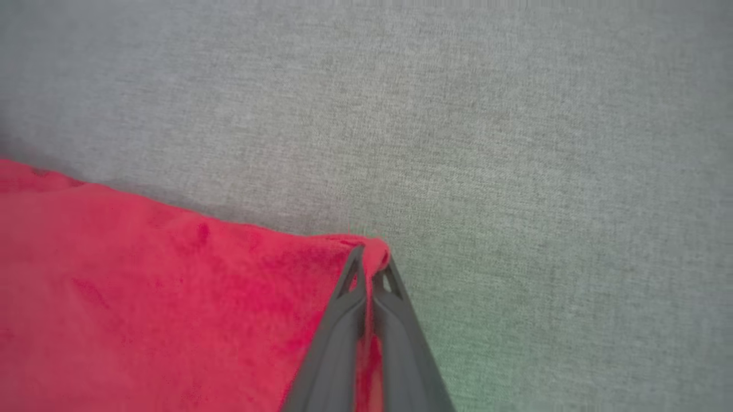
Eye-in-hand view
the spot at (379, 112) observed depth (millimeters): 145
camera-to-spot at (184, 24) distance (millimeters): 169
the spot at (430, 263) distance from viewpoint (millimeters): 130
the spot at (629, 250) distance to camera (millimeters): 126
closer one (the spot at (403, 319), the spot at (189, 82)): spot at (403, 319)
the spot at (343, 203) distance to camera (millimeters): 137
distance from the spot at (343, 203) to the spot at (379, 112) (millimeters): 51
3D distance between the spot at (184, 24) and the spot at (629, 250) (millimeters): 270
